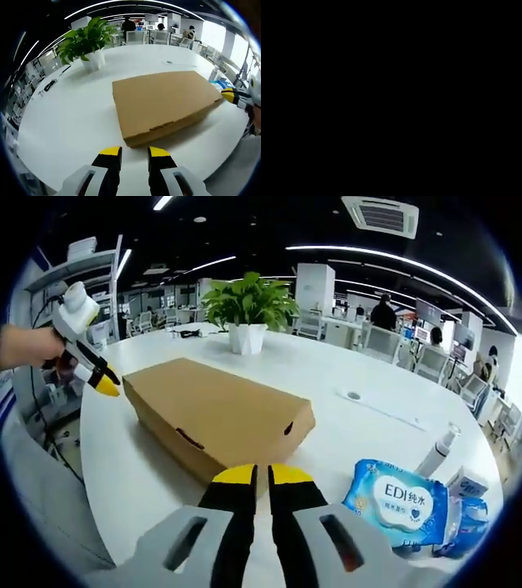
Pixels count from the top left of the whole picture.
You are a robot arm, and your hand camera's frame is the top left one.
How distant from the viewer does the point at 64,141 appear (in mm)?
204

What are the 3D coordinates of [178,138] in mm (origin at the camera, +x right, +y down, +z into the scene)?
(119, 90, 204)

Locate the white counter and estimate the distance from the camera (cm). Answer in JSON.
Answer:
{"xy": [69, 122], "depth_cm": 25.1}

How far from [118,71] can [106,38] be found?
220mm

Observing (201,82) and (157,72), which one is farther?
(157,72)

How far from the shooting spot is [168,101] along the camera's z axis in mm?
167

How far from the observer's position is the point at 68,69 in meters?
0.587

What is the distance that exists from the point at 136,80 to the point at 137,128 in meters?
0.124

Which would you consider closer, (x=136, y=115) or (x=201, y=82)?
(x=136, y=115)

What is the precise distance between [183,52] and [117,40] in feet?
9.829

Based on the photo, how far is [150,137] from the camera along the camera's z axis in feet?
0.528

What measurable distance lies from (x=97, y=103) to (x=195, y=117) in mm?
315

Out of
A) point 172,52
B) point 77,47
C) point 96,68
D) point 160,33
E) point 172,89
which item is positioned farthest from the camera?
point 160,33

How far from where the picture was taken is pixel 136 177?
0.500 ft

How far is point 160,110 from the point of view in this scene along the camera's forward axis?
0.157 meters

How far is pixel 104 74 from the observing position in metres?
0.419

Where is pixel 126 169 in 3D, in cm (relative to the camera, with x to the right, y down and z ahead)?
(-2.1, 15.3, 16.5)

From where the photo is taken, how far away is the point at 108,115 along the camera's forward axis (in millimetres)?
264
